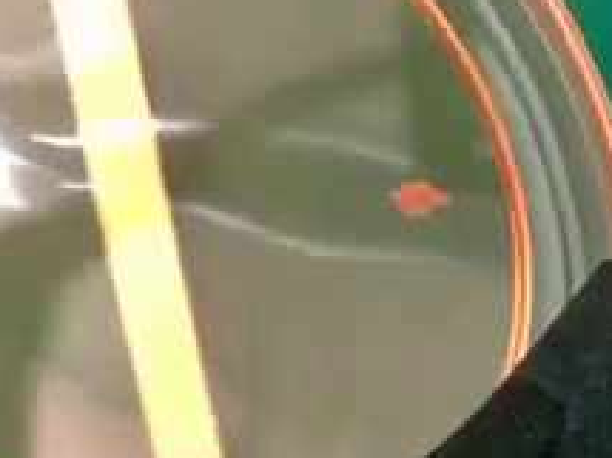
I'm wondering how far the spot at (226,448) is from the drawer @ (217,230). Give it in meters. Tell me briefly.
I can't spot any drawer.
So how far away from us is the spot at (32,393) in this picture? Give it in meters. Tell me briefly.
Its depth is about 0.16 metres.
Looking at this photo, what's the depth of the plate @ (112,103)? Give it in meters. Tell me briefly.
0.14 metres.
